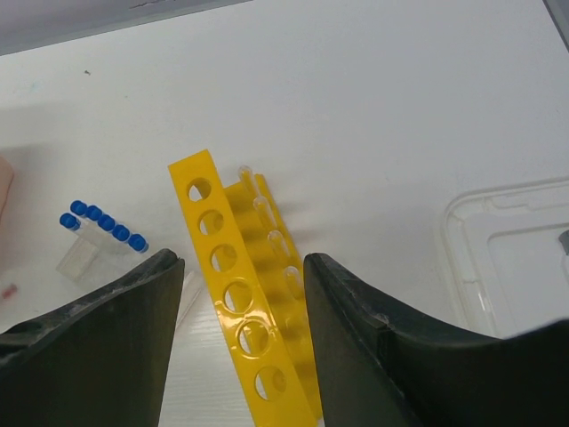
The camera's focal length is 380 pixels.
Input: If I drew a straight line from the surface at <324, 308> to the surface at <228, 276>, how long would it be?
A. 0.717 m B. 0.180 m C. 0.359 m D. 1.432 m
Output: B.
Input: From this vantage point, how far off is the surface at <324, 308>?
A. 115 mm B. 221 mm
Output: A.
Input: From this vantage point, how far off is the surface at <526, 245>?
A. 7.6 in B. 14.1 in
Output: B.
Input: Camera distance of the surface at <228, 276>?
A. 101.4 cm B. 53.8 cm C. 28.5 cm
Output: C.
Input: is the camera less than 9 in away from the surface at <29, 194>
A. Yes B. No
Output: B.
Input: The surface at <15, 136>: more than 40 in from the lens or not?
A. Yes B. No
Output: B.
